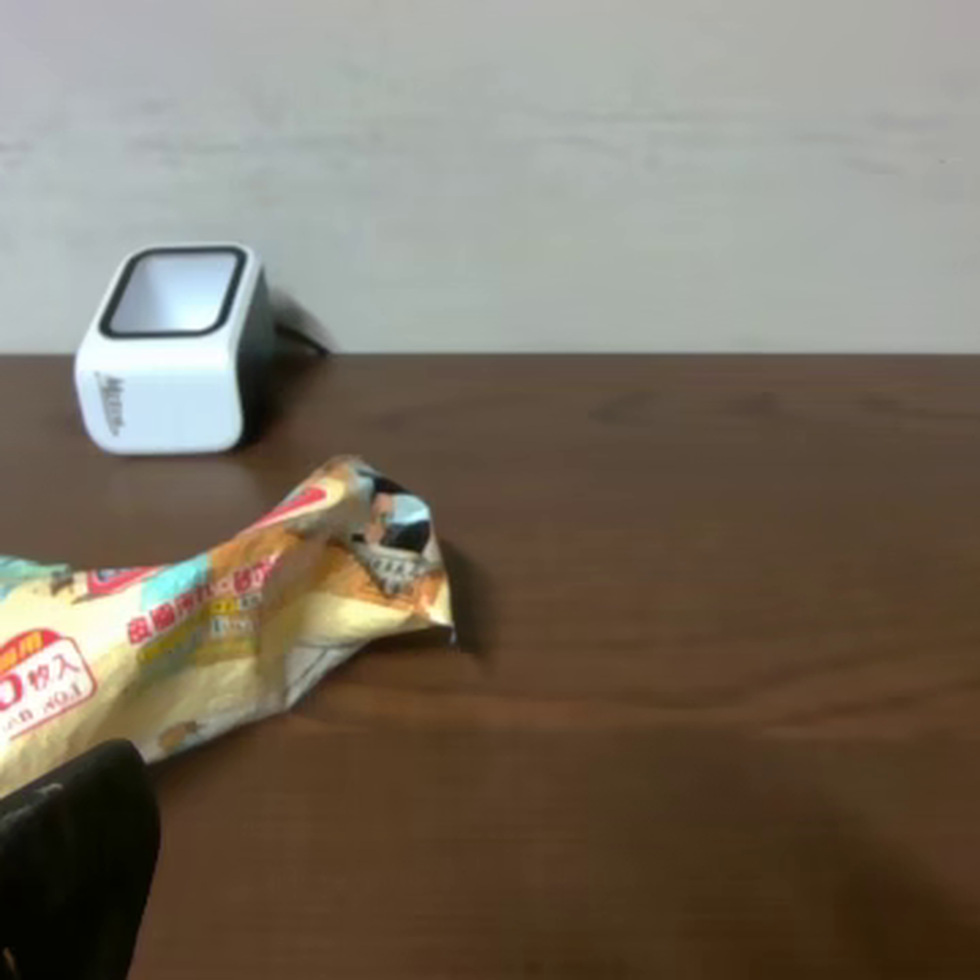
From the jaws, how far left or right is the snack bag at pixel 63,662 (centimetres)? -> 15.1 centimetres to the left.
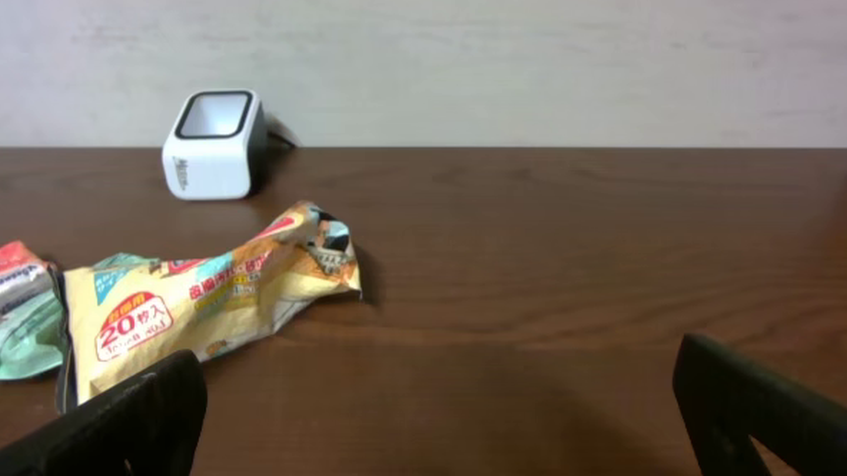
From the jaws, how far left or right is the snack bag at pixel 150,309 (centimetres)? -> 15.3 centimetres to the left.
